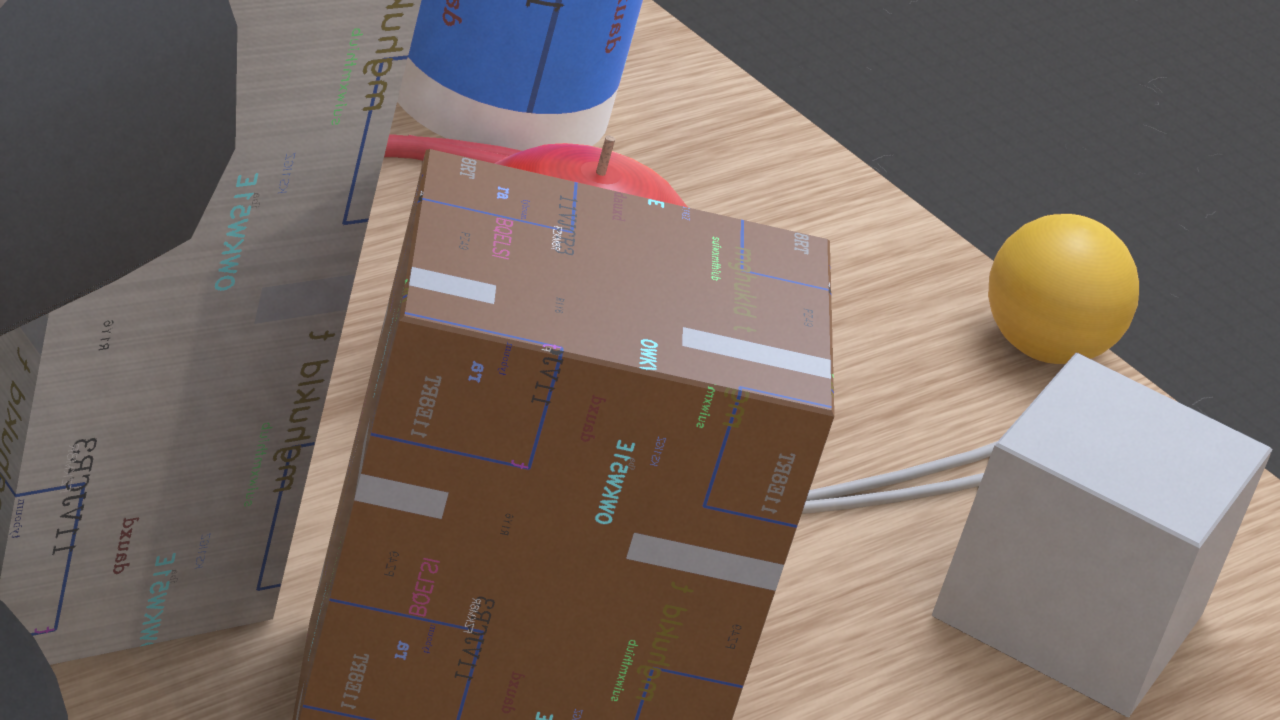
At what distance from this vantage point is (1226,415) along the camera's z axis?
2.31 metres

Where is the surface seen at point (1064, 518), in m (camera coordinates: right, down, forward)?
(0.100, 0.037, 0.847)

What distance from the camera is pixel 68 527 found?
29.94 inches

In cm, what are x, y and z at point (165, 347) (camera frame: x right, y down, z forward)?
(-9.8, -0.3, 74.4)

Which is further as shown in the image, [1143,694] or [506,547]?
[1143,694]

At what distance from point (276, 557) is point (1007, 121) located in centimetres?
180.4

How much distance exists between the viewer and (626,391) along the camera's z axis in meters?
0.70

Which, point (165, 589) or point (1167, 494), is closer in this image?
point (165, 589)

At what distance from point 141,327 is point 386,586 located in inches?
2.90

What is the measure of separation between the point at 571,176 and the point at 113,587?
0.17m

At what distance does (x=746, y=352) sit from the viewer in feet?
2.33

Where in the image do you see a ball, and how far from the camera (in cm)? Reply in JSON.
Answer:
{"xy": [1063, 288], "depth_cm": 95.9}

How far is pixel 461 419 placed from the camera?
704 mm

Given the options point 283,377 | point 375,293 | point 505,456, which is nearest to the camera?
point 505,456

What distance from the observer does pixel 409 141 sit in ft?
3.24

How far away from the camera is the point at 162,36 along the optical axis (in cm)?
62.4

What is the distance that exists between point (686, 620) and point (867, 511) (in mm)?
183

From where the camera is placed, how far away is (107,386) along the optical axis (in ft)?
2.43
